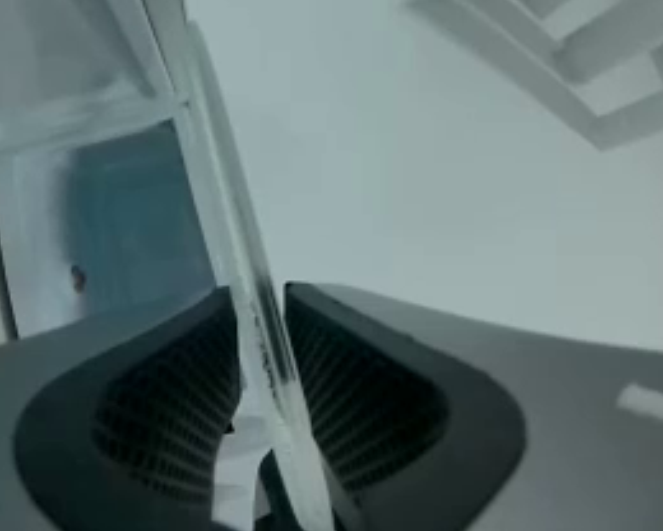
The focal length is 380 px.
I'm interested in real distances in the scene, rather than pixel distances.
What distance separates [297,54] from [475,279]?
602 millimetres

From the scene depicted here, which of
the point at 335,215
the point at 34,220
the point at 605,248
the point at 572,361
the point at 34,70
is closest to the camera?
the point at 572,361

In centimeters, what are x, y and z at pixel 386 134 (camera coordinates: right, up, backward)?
(11.8, 26.0, -76.4)

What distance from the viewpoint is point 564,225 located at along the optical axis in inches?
35.68

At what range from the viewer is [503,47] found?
2.748 ft

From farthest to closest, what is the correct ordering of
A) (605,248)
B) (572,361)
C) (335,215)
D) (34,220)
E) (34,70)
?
(605,248) > (335,215) > (34,220) > (34,70) > (572,361)

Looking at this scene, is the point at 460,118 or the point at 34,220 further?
the point at 460,118

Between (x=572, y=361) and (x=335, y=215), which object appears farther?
(x=335, y=215)

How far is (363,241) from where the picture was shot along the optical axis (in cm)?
76.7

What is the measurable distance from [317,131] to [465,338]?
2.283 feet

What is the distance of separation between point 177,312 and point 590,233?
1.08m

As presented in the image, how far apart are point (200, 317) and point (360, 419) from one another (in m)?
0.04

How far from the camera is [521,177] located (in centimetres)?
86.3

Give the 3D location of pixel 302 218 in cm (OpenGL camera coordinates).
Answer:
(-5.4, 8.6, -73.0)

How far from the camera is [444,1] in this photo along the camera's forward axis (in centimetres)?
78.7

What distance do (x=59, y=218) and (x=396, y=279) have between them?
0.60 meters

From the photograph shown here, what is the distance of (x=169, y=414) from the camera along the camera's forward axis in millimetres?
86

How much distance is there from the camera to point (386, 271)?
0.79 m

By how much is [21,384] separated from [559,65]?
1.17 m

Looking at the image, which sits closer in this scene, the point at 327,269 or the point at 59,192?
the point at 59,192

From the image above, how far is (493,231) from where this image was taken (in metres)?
0.85

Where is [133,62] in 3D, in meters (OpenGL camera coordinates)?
(-0.131, 0.127, -0.208)

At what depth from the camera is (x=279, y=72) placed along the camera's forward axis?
69.2 cm
